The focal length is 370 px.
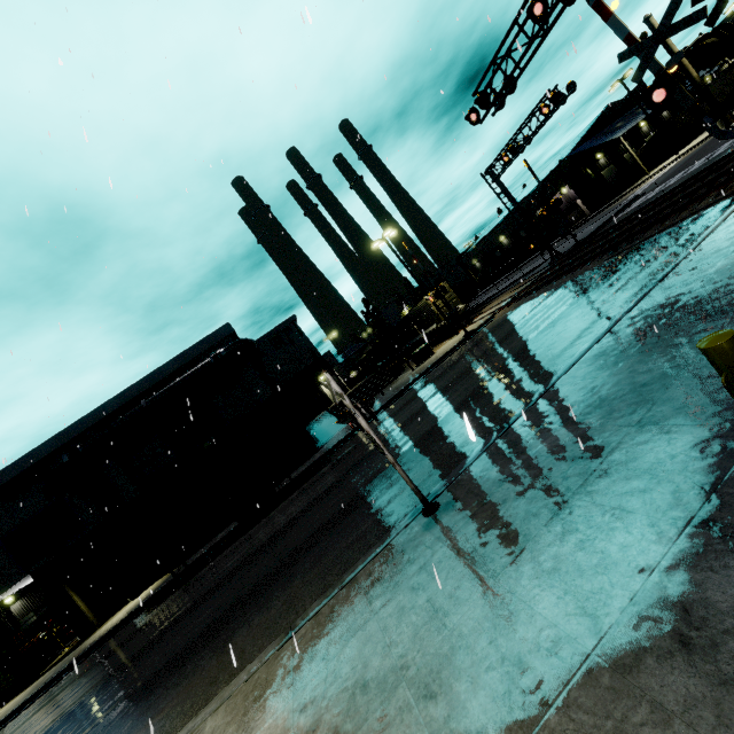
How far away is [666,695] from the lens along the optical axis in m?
2.09

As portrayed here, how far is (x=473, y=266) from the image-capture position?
73812 mm

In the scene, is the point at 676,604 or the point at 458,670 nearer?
the point at 676,604

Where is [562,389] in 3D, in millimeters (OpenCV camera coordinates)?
(3569, 408, 6699)

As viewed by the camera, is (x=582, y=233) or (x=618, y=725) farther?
(x=582, y=233)

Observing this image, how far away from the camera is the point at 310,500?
14281 millimetres

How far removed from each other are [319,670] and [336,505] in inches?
269

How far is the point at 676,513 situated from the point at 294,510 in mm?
13586

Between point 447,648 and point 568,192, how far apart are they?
6173 cm

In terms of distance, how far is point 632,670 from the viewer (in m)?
2.30

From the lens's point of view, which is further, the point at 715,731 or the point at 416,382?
the point at 416,382

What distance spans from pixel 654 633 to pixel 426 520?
12.0 feet

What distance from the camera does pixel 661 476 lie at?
347 cm

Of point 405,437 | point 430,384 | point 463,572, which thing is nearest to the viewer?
point 463,572

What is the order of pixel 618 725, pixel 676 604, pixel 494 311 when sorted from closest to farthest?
pixel 618 725 < pixel 676 604 < pixel 494 311

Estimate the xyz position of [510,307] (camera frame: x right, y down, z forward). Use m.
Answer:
(9.10, -3.73, 23.20)

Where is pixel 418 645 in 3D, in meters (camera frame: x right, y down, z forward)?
(0.51, 2.80, 3.69)

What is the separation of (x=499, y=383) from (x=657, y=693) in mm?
9000

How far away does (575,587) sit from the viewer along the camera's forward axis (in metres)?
3.07

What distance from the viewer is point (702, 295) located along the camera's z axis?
618 centimetres

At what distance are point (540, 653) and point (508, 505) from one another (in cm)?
203

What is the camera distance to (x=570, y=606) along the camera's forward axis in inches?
116

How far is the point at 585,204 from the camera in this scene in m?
48.7
